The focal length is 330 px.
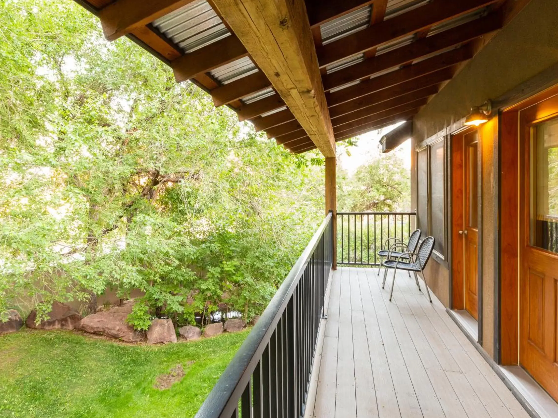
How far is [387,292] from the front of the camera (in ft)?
14.3

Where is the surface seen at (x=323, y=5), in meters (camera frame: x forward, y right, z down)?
(1.55, 0.21, -0.98)

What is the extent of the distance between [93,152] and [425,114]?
5195 millimetres

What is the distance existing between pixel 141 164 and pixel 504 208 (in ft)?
18.6

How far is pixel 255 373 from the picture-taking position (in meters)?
0.94

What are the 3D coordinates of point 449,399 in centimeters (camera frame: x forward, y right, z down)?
(220, 105, 119)

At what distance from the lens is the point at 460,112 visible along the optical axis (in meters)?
3.18

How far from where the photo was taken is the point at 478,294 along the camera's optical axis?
277cm

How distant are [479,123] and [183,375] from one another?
5.35m

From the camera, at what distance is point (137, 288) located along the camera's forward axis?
6768 millimetres

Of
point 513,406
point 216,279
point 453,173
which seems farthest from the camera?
point 216,279

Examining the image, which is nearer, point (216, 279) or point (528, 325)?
point (528, 325)

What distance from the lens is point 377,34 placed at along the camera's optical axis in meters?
2.03

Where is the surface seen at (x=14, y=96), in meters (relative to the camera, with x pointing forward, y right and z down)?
(4.75, -4.16, -1.78)

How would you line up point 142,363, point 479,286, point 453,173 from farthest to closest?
1. point 142,363
2. point 453,173
3. point 479,286

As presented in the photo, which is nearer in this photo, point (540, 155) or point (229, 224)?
point (540, 155)

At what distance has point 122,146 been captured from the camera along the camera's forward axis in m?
6.07

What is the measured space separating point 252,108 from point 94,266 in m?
4.22

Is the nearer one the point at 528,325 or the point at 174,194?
the point at 528,325

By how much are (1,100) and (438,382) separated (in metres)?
6.40

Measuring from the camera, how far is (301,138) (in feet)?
15.6

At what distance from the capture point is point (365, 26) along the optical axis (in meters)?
2.06

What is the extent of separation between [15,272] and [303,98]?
4.94 m
